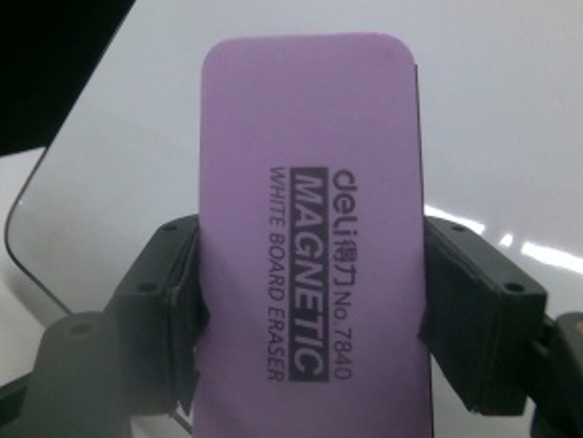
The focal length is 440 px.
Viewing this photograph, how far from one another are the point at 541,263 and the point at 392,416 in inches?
4.10

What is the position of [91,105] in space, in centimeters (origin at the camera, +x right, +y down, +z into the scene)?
(-13.8, -7.8, 29.6)

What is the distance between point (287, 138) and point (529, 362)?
0.061 m

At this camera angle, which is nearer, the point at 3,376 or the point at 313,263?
the point at 313,263

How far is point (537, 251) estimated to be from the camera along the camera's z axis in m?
0.166

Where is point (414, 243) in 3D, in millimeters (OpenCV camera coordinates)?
(26, 5, 94)

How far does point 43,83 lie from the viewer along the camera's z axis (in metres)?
1.114

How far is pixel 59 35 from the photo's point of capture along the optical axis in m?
1.100

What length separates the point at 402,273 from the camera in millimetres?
94

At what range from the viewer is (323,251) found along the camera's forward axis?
9.5 centimetres

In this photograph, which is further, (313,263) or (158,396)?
(313,263)

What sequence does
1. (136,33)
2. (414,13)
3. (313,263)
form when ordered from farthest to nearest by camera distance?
(136,33) > (414,13) > (313,263)

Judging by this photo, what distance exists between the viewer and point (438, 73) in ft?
0.665

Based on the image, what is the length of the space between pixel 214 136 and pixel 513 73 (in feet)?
0.495

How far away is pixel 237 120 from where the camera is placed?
9.6 centimetres

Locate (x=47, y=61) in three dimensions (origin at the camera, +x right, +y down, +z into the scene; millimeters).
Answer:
(-634, -409, 1104)

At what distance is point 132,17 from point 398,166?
11.20 inches

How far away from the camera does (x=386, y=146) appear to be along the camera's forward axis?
0.095 meters

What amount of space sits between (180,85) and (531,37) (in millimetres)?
186

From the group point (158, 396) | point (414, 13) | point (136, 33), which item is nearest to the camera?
point (158, 396)

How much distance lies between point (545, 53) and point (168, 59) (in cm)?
20.8

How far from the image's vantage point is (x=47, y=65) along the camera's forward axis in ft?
3.630

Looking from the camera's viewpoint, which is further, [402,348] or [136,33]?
[136,33]
